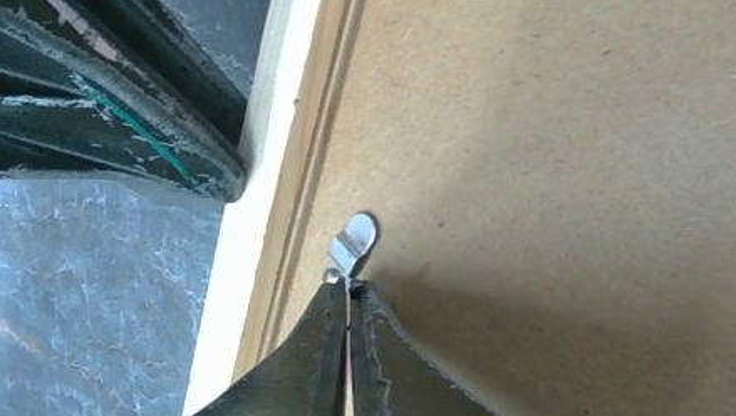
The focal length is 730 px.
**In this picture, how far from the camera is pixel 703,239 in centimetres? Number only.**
10.8

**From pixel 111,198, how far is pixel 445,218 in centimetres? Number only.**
14.4

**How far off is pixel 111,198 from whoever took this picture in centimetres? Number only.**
24.1

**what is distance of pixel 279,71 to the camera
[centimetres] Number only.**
15.0

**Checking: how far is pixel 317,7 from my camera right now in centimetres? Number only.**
14.2

